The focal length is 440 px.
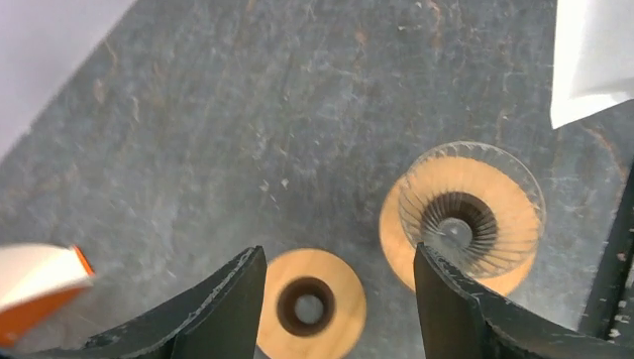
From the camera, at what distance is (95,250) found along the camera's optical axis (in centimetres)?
51.9

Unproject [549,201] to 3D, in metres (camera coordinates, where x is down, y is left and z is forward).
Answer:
(0.024, -0.263, 0.474)

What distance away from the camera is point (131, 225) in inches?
20.75

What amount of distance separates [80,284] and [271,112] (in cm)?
29.7

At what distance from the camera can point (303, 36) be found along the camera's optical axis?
608 mm

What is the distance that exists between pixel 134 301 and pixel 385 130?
1.145 feet

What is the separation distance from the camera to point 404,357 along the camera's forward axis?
1.410 ft

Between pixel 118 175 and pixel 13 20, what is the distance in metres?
0.216

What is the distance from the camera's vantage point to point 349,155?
52.8 cm

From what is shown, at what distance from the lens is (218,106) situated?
1.901ft

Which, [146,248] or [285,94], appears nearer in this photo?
[146,248]

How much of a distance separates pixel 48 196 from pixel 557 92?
1.884 ft

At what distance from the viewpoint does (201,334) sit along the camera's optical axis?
83 mm

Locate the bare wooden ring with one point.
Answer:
[345,309]

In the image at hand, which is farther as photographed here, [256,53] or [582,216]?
[256,53]

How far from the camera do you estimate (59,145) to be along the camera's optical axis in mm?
585

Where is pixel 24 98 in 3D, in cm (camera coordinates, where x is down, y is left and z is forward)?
(-10.5, 37.7, 59.0)

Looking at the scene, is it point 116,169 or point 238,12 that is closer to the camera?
point 116,169
